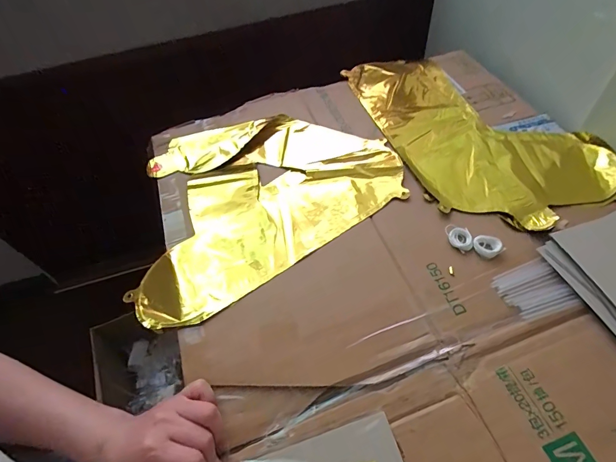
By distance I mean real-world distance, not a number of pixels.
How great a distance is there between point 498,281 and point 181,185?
0.416 m

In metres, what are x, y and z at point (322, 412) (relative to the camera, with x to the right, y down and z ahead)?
(0.013, 0.165, 0.330)

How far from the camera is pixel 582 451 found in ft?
0.973

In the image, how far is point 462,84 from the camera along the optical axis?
620 millimetres

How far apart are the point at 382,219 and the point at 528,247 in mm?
166

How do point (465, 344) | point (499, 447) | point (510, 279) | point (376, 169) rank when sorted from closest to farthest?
point (499, 447) → point (465, 344) → point (510, 279) → point (376, 169)

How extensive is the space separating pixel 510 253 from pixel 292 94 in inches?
16.78

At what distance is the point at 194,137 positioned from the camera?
0.564 m

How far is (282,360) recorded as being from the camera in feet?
1.187

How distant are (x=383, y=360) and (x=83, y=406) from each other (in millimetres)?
285

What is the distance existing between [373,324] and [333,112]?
0.361m

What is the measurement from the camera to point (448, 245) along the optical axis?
42.0cm

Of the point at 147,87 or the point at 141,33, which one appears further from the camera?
the point at 147,87

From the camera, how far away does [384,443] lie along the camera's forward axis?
1.013 ft

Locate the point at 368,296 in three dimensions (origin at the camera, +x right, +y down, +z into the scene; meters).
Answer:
(0.065, 0.071, 0.391)

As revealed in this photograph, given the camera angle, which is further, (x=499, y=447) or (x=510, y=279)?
(x=510, y=279)

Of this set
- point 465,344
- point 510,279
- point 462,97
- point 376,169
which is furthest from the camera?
point 462,97

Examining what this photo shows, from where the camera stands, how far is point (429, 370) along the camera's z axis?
342 mm

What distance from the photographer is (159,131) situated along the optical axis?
588mm

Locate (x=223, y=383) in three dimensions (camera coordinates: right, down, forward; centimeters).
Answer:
(-8.3, 14.9, 35.4)

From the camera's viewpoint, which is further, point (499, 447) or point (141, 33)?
point (141, 33)

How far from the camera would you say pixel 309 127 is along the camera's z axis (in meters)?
0.557

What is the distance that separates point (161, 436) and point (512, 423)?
293 mm
